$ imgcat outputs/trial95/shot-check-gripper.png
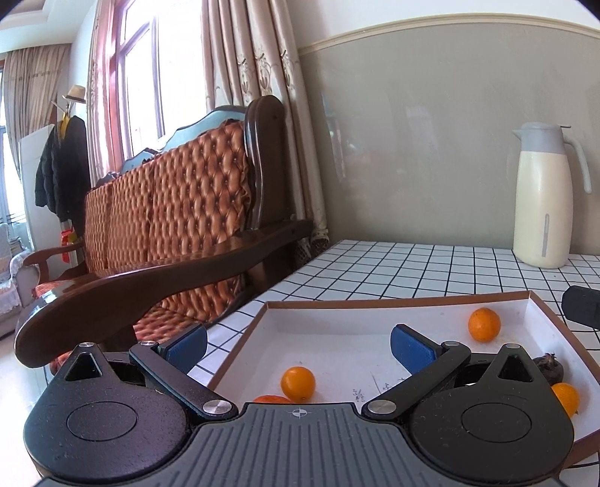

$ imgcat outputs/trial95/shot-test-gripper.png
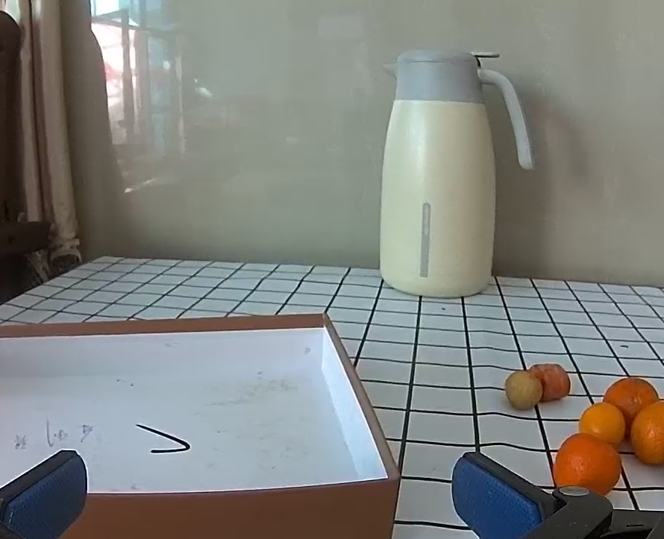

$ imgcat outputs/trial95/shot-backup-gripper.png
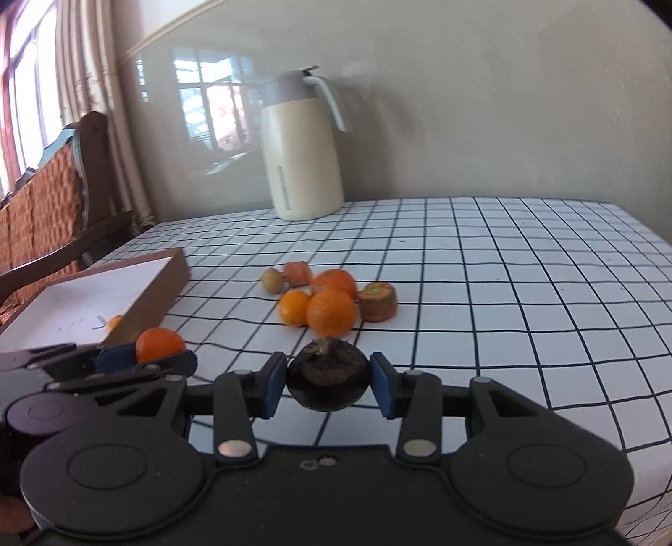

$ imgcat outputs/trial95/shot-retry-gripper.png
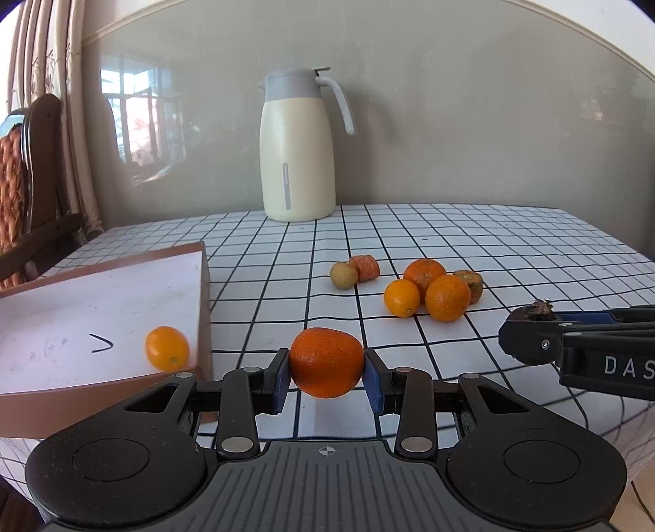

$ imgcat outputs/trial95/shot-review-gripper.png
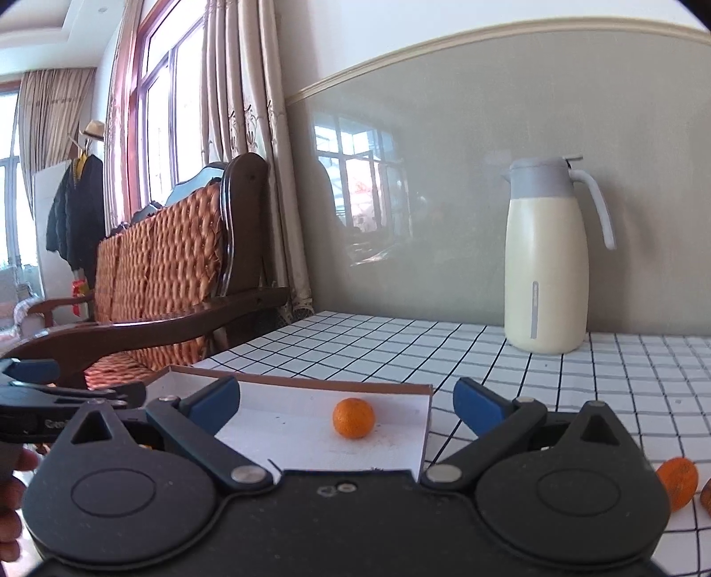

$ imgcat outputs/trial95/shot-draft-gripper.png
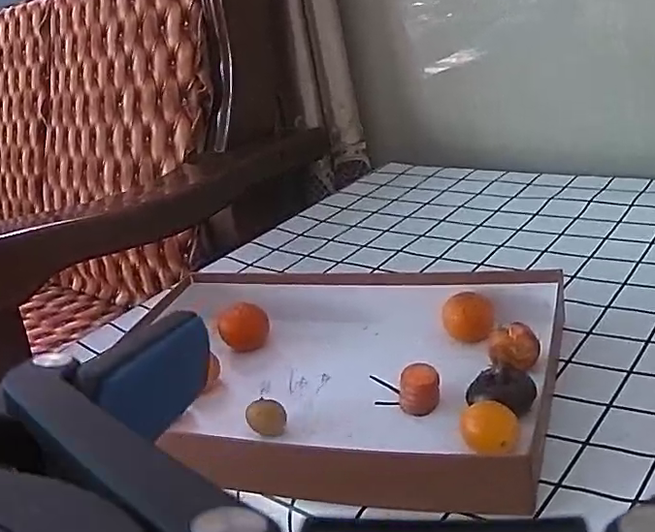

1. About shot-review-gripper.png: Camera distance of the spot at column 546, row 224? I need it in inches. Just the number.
14.8
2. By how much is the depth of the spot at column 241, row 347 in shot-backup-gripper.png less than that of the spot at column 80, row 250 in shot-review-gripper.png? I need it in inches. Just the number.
56.0
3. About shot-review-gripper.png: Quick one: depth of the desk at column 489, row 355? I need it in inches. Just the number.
17.4
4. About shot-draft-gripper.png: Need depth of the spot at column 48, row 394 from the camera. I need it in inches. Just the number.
3.4
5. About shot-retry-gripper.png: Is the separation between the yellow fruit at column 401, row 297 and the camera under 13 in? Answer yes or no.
Yes
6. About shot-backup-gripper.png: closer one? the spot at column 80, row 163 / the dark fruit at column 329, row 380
dark fruit at column 329, row 380
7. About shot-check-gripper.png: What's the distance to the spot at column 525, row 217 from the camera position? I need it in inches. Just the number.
15.6
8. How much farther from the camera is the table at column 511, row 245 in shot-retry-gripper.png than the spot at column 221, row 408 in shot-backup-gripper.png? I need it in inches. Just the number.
12.9
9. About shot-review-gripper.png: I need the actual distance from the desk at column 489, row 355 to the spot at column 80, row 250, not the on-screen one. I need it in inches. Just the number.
95.5
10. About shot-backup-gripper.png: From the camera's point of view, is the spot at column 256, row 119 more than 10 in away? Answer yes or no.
Yes
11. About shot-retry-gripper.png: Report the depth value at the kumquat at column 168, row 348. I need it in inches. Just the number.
7.5
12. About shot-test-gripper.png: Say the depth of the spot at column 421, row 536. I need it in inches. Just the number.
10.0
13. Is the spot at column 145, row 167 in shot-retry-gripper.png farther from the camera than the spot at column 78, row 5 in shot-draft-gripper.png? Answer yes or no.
No
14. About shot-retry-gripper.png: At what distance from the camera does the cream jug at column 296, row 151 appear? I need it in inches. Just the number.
18.6
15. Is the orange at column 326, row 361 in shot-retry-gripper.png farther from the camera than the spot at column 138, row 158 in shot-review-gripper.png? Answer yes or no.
No
